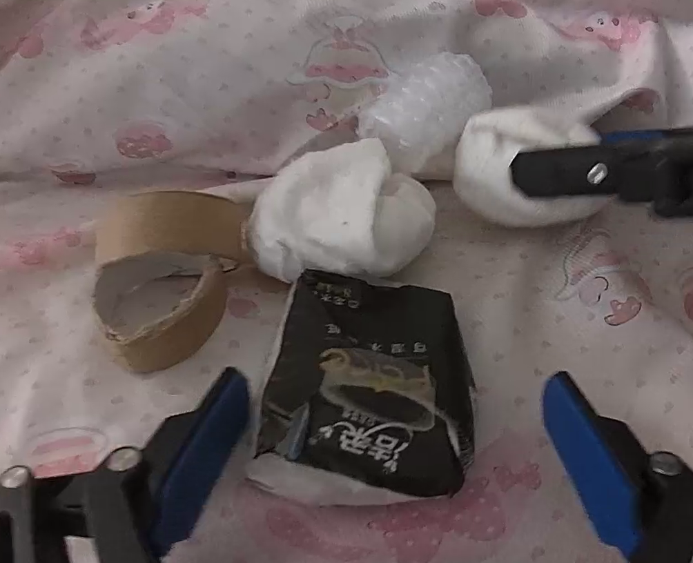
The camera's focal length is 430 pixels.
(1) depth of the spot at column 632, row 448
A) 4.4cm
B) 2.8cm
C) 7.1cm
D) 1.8cm
Solution: C
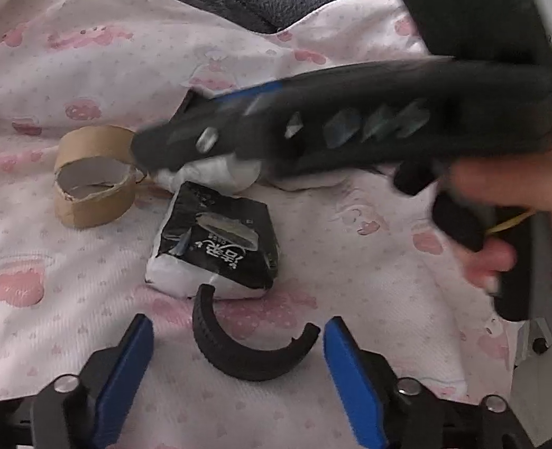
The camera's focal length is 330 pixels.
(2) depth of the spot at column 407, row 279
A) 17.4cm
B) 8.4cm
Solution: A
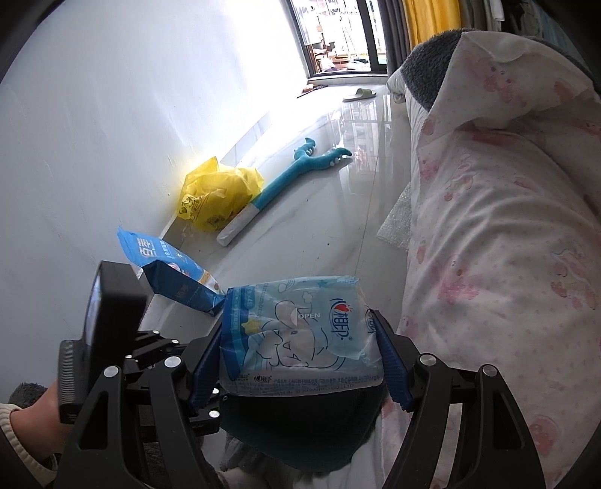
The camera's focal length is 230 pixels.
(3) depth of the spot at column 258, row 69
A) 180.3cm
B) 108.7cm
Solution: B
